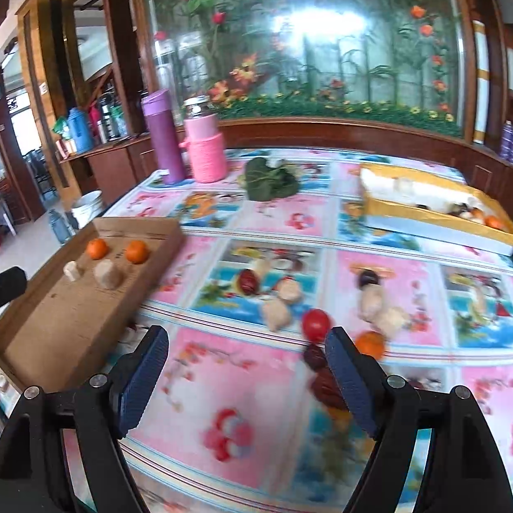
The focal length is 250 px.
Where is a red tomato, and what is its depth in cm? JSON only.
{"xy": [317, 323], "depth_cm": 20.9}
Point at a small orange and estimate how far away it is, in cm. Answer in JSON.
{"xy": [138, 252], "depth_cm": 32.3}
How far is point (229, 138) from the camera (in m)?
1.286
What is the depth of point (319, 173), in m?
0.498
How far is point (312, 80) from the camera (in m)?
1.038
